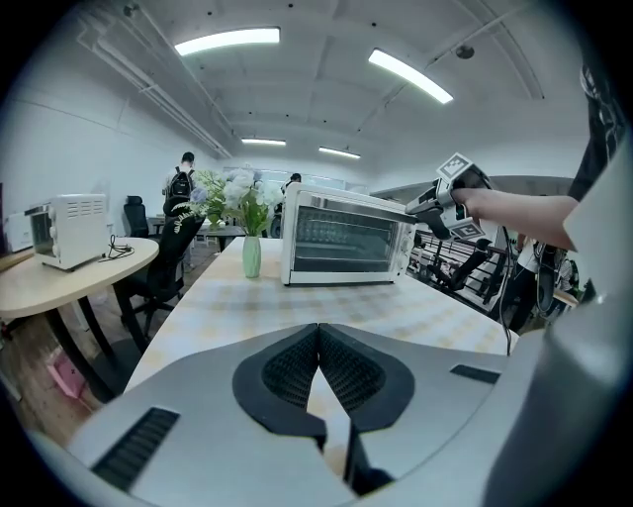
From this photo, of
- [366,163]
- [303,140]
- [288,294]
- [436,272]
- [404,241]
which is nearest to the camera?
[288,294]

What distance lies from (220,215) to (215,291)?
20.2 cm

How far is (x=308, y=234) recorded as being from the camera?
1.245 ft

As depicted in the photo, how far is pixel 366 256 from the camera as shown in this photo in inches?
18.06

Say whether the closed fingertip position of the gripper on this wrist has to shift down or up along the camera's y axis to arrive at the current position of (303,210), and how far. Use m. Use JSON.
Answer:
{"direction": "up", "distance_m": 0.156}

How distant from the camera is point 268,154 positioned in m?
4.684

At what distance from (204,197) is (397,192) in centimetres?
589.7

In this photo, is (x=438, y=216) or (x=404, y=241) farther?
(x=404, y=241)

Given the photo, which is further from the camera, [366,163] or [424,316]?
[366,163]

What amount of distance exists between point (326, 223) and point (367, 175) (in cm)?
641.2

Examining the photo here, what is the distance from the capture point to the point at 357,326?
0.996 feet

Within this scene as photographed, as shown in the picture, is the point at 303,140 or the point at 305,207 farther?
the point at 303,140

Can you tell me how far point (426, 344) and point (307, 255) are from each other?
0.354m

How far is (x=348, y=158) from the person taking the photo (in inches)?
206.22

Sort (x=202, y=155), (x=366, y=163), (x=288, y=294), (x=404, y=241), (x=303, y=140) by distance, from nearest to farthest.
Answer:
(x=288, y=294) < (x=404, y=241) < (x=202, y=155) < (x=303, y=140) < (x=366, y=163)

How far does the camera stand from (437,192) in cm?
21.8

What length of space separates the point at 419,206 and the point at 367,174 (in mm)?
6435

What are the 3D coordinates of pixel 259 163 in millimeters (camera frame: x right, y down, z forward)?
(-2123, -3220, 4743)

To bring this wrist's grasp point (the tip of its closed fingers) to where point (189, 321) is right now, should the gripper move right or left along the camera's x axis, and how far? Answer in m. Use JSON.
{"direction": "left", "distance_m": 0.268}

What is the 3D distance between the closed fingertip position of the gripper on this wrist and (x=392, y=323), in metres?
0.292

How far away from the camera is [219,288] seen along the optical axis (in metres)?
0.368

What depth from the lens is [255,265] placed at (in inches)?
17.59

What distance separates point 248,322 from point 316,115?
17.688 ft

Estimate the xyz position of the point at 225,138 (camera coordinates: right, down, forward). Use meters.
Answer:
(-3.160, -3.889, 3.836)

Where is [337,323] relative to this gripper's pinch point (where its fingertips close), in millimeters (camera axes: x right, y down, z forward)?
(34, 101, 198)

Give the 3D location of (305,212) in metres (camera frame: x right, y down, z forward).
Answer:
(-0.032, -0.098, 0.355)

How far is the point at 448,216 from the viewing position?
216 millimetres
